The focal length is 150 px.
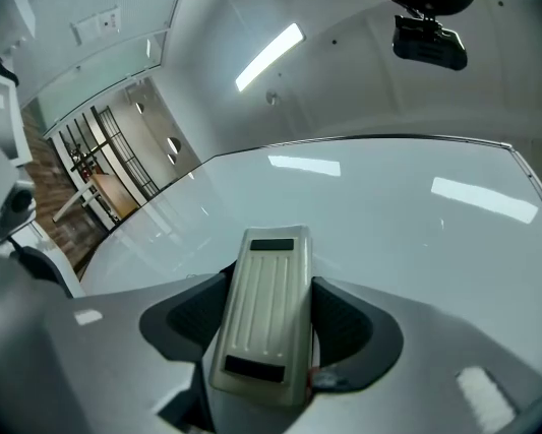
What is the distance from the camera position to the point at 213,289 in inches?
3.14

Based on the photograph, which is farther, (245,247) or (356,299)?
(245,247)

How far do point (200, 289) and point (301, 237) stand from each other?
0.222 ft

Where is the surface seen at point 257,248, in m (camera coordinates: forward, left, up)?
(0.102, 0.009, -0.021)

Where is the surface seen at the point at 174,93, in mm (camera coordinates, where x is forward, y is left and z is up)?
(1867, 1669, 2090)

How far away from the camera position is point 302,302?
8.1cm

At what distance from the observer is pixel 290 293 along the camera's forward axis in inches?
3.29

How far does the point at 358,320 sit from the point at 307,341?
0.114 ft

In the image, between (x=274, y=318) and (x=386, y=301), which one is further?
(x=274, y=318)

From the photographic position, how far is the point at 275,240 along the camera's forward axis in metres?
0.103

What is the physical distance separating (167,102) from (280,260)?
3.355 m

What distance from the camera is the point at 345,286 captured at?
2.94 inches

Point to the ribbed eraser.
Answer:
(262,300)

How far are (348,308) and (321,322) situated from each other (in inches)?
1.00

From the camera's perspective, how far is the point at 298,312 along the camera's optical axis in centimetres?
7.7

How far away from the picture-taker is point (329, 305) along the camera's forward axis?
70mm

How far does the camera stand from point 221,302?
0.287 feet
